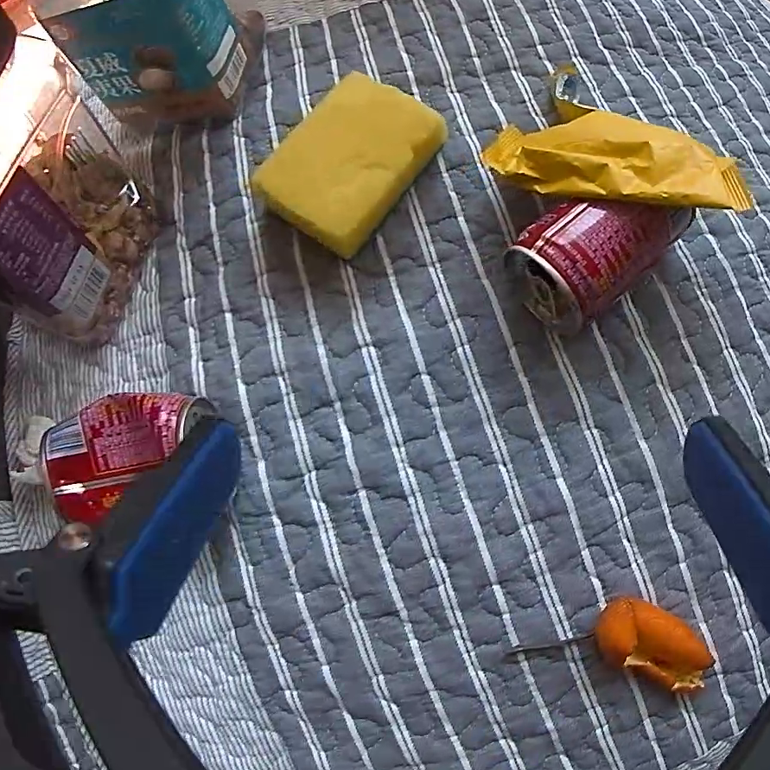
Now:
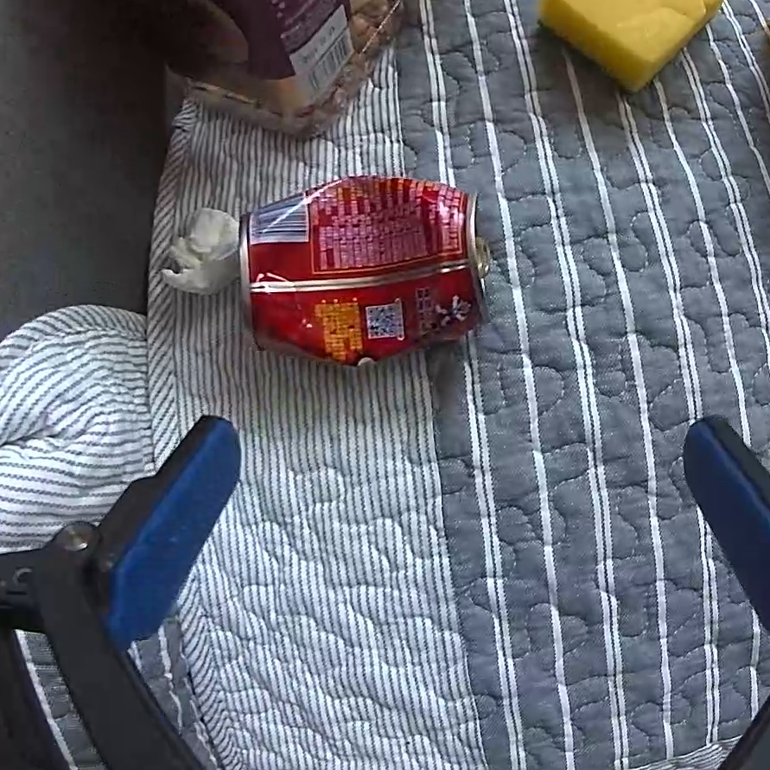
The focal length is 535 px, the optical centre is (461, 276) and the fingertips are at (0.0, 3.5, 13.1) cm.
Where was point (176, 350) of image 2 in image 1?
[37, 527]
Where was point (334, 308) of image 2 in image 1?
[116, 498]
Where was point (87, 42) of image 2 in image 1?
out of view
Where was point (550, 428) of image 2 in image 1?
[304, 573]
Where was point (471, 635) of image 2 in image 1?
[285, 734]
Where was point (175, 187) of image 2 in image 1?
[15, 395]
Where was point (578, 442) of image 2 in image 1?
[330, 583]
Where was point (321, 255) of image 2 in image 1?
[98, 460]
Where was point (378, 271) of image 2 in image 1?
[138, 469]
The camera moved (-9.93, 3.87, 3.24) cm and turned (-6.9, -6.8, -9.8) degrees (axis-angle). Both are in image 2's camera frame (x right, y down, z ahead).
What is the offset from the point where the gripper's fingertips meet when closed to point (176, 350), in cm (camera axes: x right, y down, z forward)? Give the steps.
Same point in image 1: (37, 527)
Lens distortion: too large to triangulate
Estimated depth: about 19.9 cm
Right of the camera: about -11.9 cm
Down from the camera: about 3.1 cm
Offset = (right, down, depth) - fingertips = (-11.9, 3.1, 19.9) - (0.0, 3.5, 13.1) = (-11.9, -0.4, 6.8) cm
Between the fingers? no
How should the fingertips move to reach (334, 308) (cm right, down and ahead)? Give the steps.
Same point in image 1: (116, 498)
Lens distortion: too large to triangulate
Estimated depth: about 17.9 cm
Right of the camera: about -4.4 cm
Down from the camera: about 1.1 cm
Offset = (right, down, depth) - fingertips = (-4.4, 1.1, 17.9) - (0.0, 3.5, 13.1) = (-4.4, -2.4, 4.8) cm
Between the fingers? no
